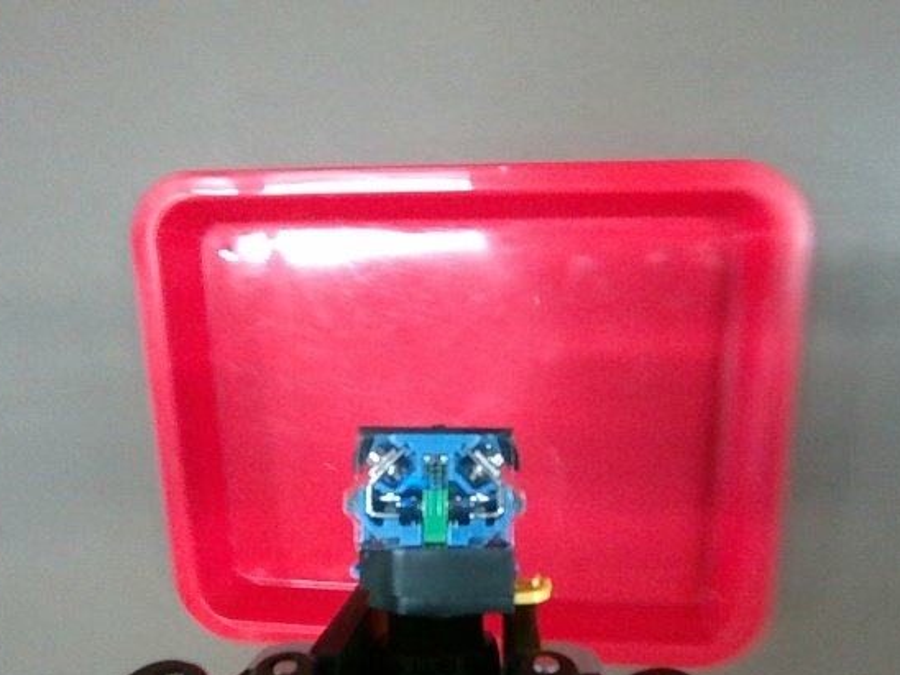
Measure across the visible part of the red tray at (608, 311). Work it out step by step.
Real size ≈ 33.2 cm
Edge pixels: (156, 420), (789, 411)
Size in the image = √((789 − 156)² + (420 − 411)²) = 633 px
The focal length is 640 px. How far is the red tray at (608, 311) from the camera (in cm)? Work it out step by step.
Depth = focal length × real size ÷ size in the image = 640 × 33.2 ÷ 633 = 33.6 cm
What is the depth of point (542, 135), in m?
0.322
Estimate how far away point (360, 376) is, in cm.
35.9
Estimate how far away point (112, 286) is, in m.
0.362
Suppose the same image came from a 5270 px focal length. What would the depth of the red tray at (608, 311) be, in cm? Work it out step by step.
Depth = focal length × real size ÷ size in the image = 5270 × 33.2 ÷ 633 = 276.4 cm
